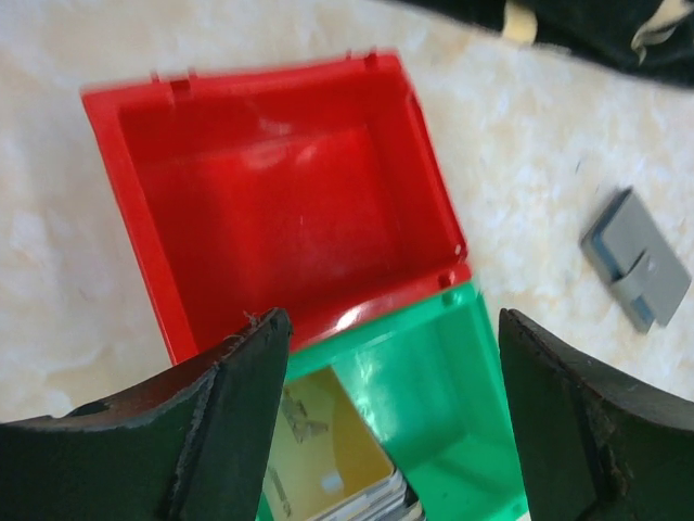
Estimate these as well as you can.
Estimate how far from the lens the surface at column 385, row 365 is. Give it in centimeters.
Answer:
The depth is 29.1 cm.
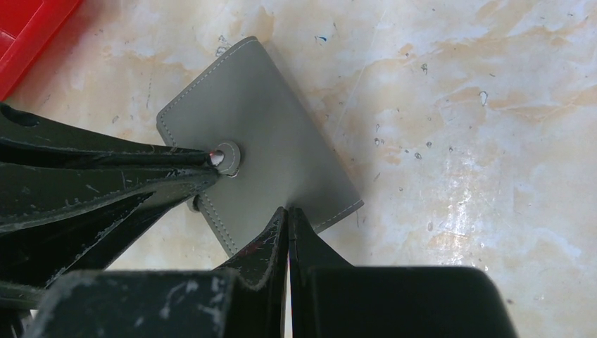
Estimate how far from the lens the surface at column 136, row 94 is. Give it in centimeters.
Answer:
The depth is 19.1 cm.
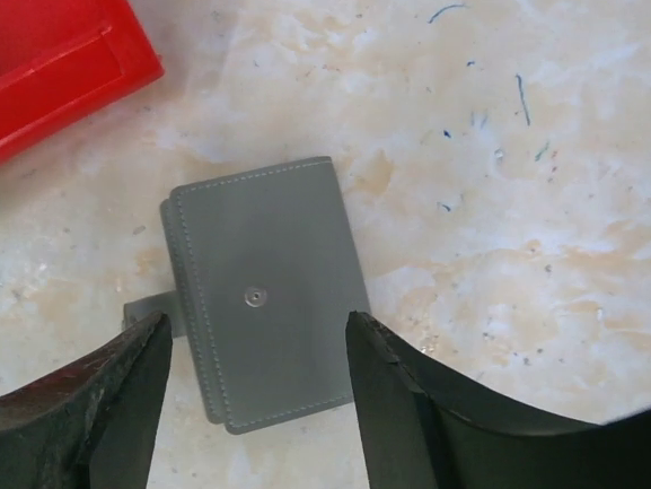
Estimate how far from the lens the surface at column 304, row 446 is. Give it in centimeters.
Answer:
The depth is 21.8 cm.
